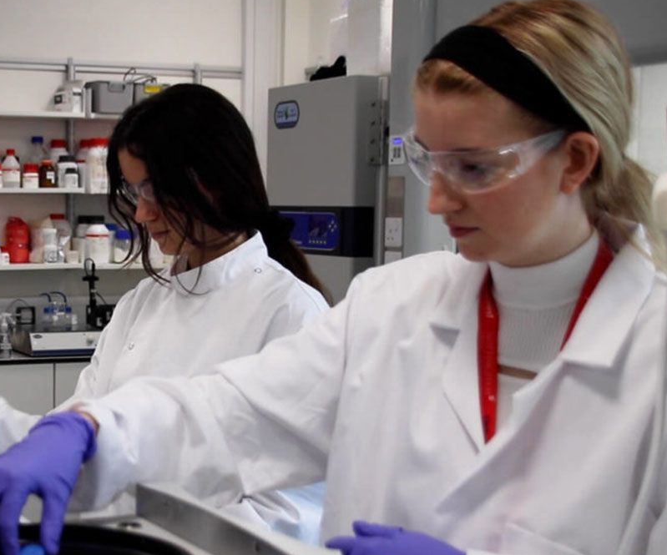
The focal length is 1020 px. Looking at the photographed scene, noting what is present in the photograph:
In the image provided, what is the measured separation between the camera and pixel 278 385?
1.31 meters

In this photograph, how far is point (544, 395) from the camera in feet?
3.76

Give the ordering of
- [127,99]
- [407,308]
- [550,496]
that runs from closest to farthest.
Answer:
[550,496], [407,308], [127,99]

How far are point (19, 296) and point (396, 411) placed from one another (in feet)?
12.9

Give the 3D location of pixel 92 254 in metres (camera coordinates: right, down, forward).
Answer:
(-1.12, -0.10, 4.71)

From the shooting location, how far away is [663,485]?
104 cm

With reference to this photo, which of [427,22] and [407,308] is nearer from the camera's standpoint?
[407,308]

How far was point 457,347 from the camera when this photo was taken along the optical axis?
1.26 meters

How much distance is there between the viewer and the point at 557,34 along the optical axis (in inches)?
45.2

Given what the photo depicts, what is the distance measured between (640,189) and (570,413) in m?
0.31

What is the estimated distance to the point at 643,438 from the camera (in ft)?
3.55

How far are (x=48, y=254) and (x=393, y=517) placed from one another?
3.73 metres

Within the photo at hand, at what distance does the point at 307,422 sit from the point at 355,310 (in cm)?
16

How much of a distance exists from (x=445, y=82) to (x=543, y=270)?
25cm

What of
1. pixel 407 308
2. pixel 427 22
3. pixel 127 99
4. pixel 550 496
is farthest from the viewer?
pixel 127 99

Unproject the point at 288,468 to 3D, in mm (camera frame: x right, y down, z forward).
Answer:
(-59, 251, 1333)

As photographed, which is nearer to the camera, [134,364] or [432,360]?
[432,360]

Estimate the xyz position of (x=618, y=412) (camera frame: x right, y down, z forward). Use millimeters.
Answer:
(309, 147, 1106)

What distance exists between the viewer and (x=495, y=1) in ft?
9.02

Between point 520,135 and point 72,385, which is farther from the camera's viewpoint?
point 72,385

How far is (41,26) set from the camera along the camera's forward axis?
15.8 feet

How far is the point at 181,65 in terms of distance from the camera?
5082mm

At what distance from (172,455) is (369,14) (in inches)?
93.9
